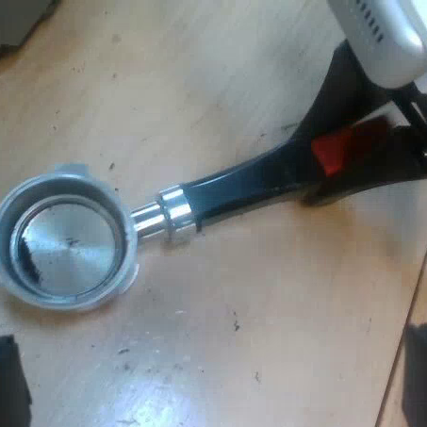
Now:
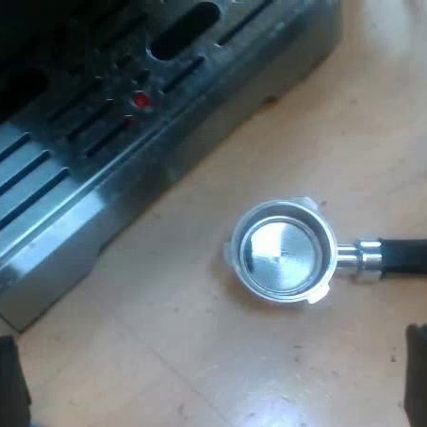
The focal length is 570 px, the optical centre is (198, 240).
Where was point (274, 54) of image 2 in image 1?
out of view
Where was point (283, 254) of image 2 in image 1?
[72, 245]
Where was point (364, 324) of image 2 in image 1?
[195, 297]
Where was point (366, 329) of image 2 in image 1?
[199, 302]
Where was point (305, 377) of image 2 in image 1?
[143, 385]
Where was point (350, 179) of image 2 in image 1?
[135, 130]
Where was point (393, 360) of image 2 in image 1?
[237, 328]
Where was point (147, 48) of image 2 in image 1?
out of view
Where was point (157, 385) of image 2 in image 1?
out of view
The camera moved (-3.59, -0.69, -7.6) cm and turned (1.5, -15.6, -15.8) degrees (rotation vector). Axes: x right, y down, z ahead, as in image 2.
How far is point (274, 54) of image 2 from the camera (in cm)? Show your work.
Match in image 1: out of view, so can't triangulate
Depth by eye ≈ 35.9 cm
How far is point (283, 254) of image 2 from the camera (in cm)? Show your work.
Match in image 1: (72, 245)
Lens distortion: small
Corrected for the turn = (72, 245) rotated by (-1.5, 15.6, 15.8) degrees = (229, 247)
Parallax in x = 229 − 283 = -54 px
Pixels from centre = 229 − 198 = 31 px
Depth = (focal length × move right − pixels from centre × move ahead) / parallax = (570 × (-3.59) − 31 × (-7.6)) / (-54) = (-2046.3 − (-235.6)) / (-54) = -1810.7 / (-54) = 33.5 cm
